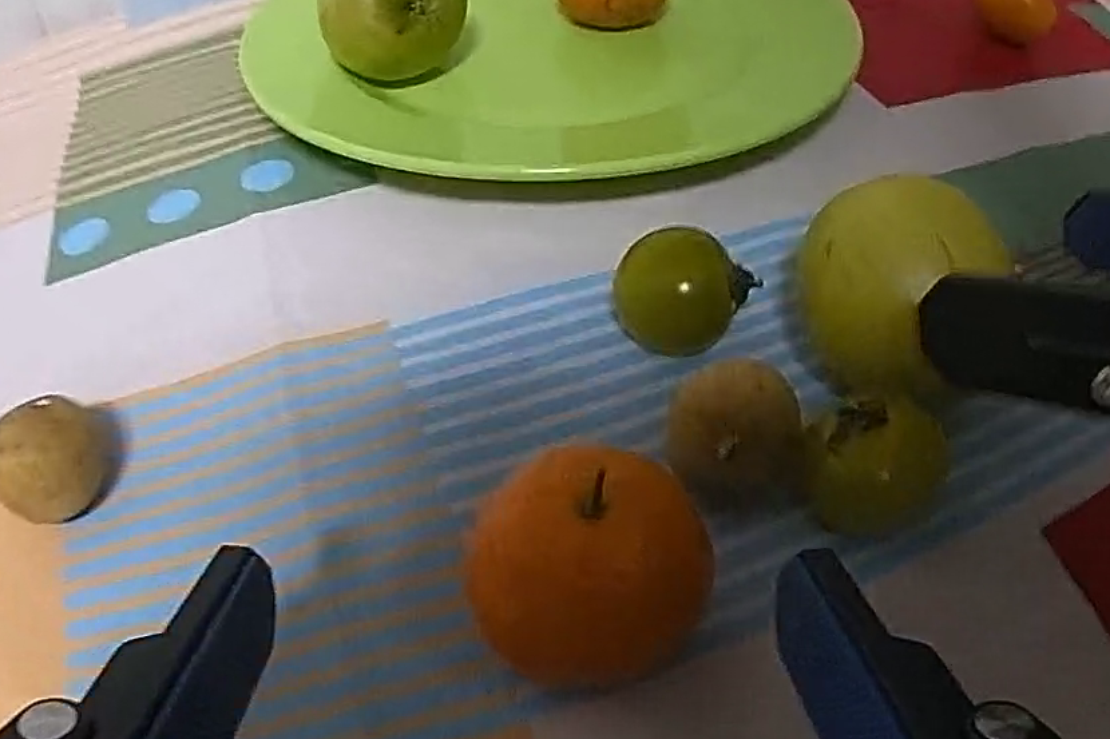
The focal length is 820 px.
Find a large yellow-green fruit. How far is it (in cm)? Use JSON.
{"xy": [894, 279], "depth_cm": 14.5}
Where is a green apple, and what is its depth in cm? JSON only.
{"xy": [393, 6], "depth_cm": 23.7}
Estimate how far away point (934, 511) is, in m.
0.153
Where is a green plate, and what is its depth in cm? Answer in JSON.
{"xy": [666, 119], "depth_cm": 23.4}
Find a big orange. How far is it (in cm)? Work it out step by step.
Pixel: (586, 563)
Edges: (467, 600), (708, 531)
Apparent size = √((708 − 467)² + (600 − 531)²) = 251 px
Real size ≈ 3.9 cm
Depth = focal length × real size / apparent size = 820 × 3.9 / 251 = 12.7 cm
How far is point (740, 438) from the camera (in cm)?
14.5
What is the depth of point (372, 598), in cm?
14.8
